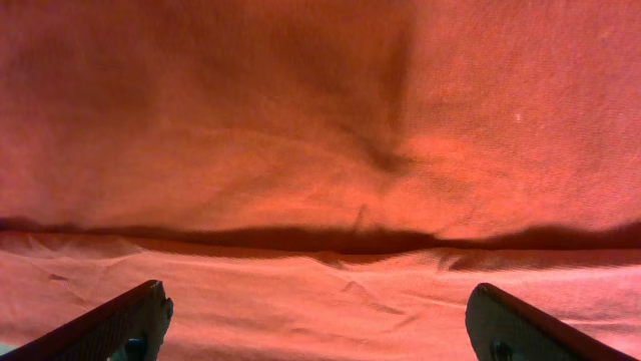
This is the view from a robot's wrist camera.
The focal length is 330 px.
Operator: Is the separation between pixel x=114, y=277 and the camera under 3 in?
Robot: No
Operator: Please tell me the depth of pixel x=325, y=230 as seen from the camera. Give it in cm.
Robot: About 15.0 cm
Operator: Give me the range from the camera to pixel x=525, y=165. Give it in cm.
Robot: About 12.2 cm
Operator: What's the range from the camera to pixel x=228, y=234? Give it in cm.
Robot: About 16.3 cm
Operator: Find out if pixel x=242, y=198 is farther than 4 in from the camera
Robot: Yes
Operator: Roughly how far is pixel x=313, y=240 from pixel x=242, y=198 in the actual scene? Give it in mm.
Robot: About 39 mm
